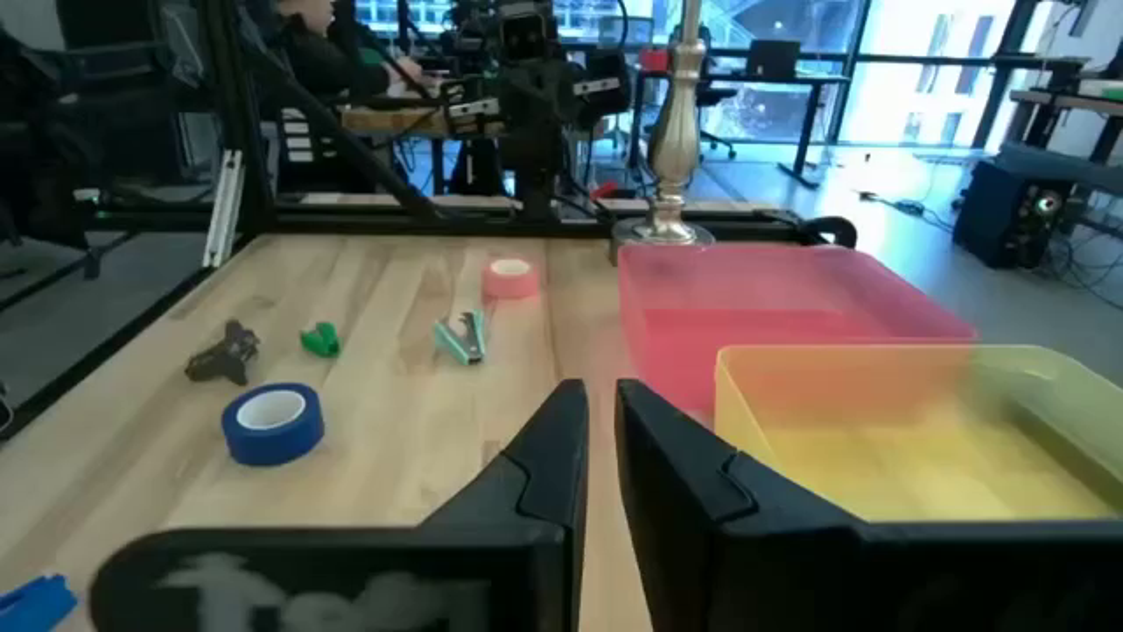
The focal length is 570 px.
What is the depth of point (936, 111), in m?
4.349
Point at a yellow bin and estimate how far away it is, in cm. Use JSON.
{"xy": [925, 432], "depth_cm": 42.0}
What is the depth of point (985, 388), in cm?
42.0
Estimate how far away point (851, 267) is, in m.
0.573
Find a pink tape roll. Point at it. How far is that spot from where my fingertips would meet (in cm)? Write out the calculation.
Where the fingertips would meet: pixel (614, 412), depth ≈ 10.9 cm
Pink tape roll: pixel (509, 272), depth ≈ 60.7 cm
Ahead = object depth − fingertip depth = 60.7 − 10.9 = 49.8 cm
Right of the fingertips ≈ -6.3 cm
Down from the fingertips ≈ -6.4 cm
Distance = √(ahead² + right² + down²) = √(49.8² + (-6.3)² + (-6.4)²) = 50.6 cm
